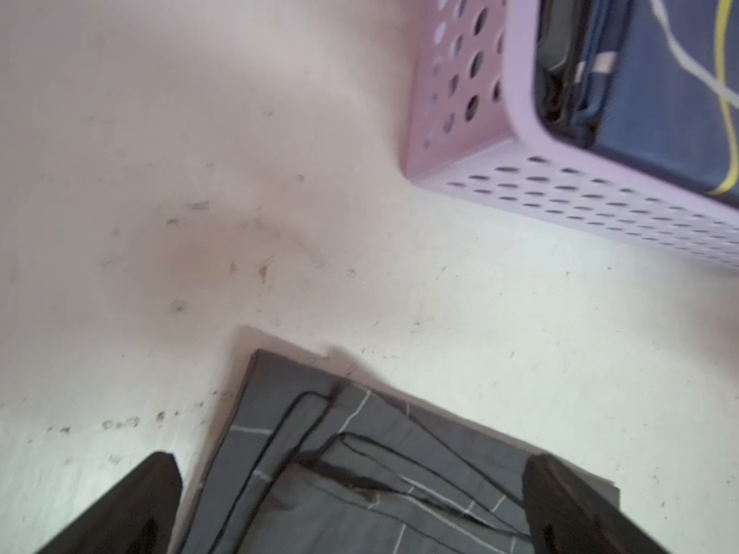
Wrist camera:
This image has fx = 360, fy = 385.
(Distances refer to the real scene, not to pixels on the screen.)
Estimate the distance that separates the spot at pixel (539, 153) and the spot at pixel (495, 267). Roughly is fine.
approximately 10 cm
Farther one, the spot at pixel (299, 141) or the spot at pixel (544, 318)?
the spot at pixel (544, 318)
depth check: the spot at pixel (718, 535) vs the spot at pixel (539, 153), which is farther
the spot at pixel (718, 535)
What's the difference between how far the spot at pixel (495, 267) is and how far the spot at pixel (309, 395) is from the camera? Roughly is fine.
approximately 5 cm
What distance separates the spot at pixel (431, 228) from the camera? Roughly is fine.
approximately 18 cm
